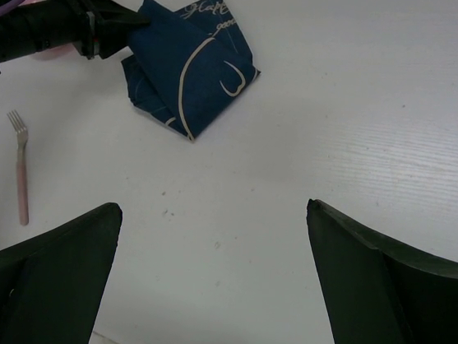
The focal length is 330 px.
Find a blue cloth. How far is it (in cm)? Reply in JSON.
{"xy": [191, 65], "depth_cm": 43.8}
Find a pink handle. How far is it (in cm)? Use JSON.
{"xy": [20, 165], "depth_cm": 57.0}
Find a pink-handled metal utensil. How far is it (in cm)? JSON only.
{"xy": [20, 128], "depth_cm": 59.8}
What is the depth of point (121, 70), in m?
0.549
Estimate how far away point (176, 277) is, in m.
0.421
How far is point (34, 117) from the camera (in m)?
0.596
